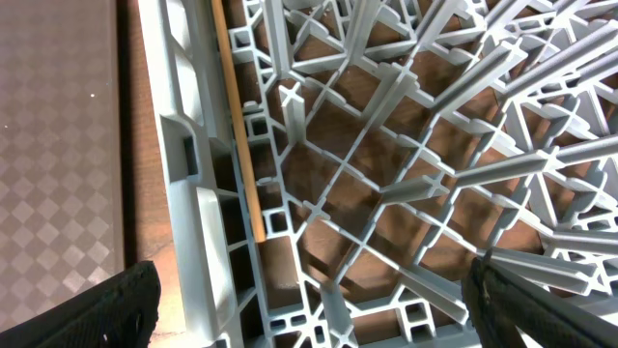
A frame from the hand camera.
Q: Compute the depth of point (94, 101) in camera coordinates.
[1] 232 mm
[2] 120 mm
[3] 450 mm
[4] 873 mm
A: 1
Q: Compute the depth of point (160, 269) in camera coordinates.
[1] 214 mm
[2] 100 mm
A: 1
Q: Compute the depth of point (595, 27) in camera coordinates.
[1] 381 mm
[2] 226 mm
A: 2
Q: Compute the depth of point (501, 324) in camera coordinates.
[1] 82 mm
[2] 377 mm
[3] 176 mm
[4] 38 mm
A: 1
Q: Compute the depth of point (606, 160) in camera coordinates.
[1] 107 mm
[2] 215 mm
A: 2
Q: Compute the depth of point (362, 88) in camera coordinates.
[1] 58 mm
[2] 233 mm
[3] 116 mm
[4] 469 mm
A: 2
